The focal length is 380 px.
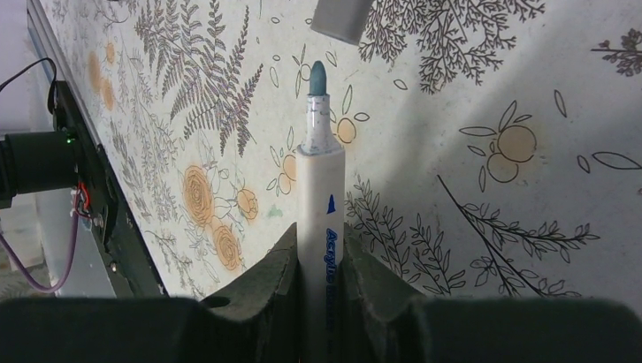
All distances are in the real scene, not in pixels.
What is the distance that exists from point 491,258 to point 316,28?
0.264 ft

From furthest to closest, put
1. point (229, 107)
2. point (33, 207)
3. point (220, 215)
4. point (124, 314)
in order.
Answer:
point (33, 207) → point (220, 215) → point (229, 107) → point (124, 314)

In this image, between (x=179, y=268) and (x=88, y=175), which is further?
(x=88, y=175)

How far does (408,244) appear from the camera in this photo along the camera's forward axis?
0.430ft

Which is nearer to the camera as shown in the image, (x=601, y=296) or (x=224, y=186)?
(x=601, y=296)

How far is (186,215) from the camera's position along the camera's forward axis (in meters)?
0.259

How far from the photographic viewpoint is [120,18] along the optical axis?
0.293m

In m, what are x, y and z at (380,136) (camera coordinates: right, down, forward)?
(0.021, -0.016, 0.133)

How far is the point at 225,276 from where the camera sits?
231 mm

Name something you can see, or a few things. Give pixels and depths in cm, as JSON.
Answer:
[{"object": "cap", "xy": [347, 7], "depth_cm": 8.7}, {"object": "white pen", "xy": [321, 178], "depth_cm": 9.1}]

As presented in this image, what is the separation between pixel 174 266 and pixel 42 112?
1.492ft

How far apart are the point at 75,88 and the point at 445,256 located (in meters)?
0.455

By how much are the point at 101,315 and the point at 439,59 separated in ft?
0.355

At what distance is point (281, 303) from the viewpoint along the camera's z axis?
7.3cm

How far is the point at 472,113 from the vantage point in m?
0.109

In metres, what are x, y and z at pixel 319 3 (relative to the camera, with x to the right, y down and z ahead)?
(0.000, -0.042, 0.091)

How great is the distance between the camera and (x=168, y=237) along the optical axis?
28.9 cm

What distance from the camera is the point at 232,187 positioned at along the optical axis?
0.689 feet
